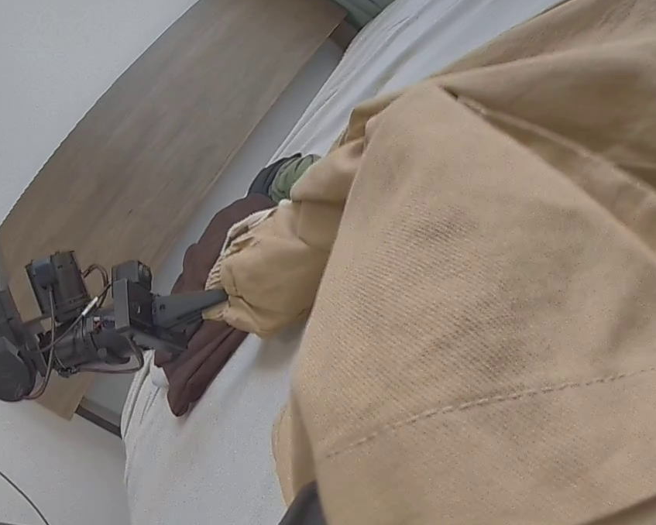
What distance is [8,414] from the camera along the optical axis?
77.6 cm

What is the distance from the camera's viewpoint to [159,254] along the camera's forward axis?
0.963m

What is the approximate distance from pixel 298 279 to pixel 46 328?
11.23 inches

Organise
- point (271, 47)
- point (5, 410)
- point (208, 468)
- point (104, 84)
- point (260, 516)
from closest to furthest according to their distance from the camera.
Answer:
point (260, 516) < point (208, 468) < point (5, 410) < point (104, 84) < point (271, 47)

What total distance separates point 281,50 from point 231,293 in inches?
41.92

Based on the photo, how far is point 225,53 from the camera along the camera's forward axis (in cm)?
110.1

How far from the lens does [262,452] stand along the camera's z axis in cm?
27.7

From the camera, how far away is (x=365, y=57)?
874 millimetres

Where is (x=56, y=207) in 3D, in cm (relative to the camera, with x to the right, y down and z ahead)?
(-67.2, -13.9, 87.9)

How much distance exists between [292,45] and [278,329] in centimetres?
112.3

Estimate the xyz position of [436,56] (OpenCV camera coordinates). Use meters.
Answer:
(0.134, -0.258, 0.459)

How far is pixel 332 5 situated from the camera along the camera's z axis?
1254 mm

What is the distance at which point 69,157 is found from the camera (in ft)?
2.961

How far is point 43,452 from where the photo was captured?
79.6cm

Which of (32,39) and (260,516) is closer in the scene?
(260,516)

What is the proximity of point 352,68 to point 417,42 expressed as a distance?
1.377 ft

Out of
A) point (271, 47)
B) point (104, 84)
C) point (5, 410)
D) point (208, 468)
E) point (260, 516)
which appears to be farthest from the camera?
point (271, 47)

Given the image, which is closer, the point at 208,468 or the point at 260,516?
the point at 260,516

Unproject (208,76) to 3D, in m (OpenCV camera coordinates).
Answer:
(-0.345, -0.535, 1.071)

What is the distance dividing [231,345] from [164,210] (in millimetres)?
644

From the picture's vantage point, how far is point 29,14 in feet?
2.926

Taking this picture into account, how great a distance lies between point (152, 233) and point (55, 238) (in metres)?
0.244

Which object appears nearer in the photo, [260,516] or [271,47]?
[260,516]
